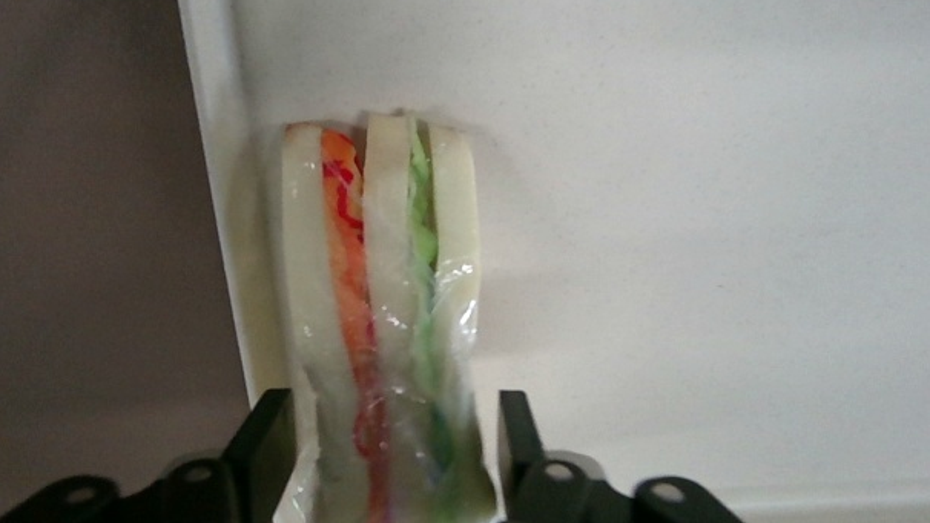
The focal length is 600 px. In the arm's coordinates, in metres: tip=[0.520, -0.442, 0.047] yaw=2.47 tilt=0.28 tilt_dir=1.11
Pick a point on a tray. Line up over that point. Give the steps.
Tray: at (686, 154)
Where the gripper would land: (398, 414)
Gap right in the picture: about 0.091 m
Gap up in the picture: about 0.057 m
Picture right, in the arm's axes = (cos(yaw), sin(yaw)) = (cos(2.47), sin(2.47)) = (-0.783, 0.622)
Picture up, in the arm's axes = (-sin(yaw), cos(yaw)) = (-0.622, -0.783)
Move = gap right * picture right + gap up * picture up = 0.091 * (-0.783, 0.622) + 0.057 * (-0.622, -0.783) = (-0.107, 0.012) m
Goal = tip + move = (0.520, -0.442) + (-0.107, 0.012) = (0.413, -0.430) m
Length of the move = sqrt((-0.107)^2 + 0.012^2) = 0.108 m
Lined up to begin with (within 0.02 m)? 0.108 >= 0.02, so no
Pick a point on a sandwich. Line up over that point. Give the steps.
Sandwich: at (384, 324)
Where the gripper would land: (398, 414)
Gap right in the picture: about -0.002 m
Gap up in the picture: about 0.035 m
Picture right, in the arm's axes = (cos(yaw), sin(yaw)) = (cos(2.47), sin(2.47)) = (-0.783, 0.622)
Picture up, in the arm's axes = (-sin(yaw), cos(yaw)) = (-0.622, -0.783)
Move = gap right * picture right + gap up * picture up = -0.002 * (-0.783, 0.622) + 0.035 * (-0.622, -0.783) = (-0.020, -0.029) m
Goal = tip + move = (0.520, -0.442) + (-0.020, -0.029) = (0.500, -0.471) m
Length of the move = sqrt((-0.020)^2 + (-0.029)^2) = 0.035 m
Lined up to begin with (within 0.02 m)? 0.035 >= 0.02, so no
